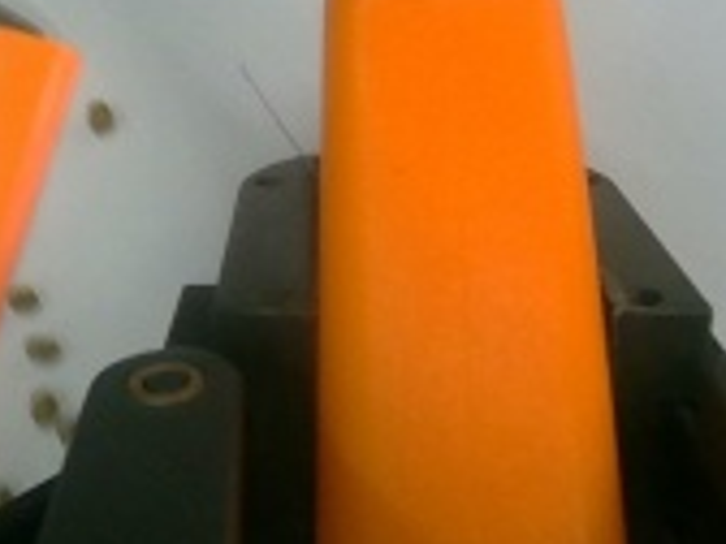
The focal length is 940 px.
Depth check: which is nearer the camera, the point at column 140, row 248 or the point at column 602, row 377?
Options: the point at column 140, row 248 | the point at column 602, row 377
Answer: the point at column 602, row 377
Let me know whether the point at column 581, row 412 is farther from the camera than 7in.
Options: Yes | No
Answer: No
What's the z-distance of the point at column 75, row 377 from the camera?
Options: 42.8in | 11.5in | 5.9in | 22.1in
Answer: 5.9in
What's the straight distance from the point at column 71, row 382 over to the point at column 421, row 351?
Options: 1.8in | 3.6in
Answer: 3.6in
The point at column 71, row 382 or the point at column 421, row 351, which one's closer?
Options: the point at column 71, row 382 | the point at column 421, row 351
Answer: the point at column 421, row 351
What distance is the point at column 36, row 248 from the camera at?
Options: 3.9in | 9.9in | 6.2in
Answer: 6.2in
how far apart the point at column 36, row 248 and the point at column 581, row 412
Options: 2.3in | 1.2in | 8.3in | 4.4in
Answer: 4.4in
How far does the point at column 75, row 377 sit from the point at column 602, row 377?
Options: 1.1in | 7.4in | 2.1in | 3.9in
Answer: 3.9in
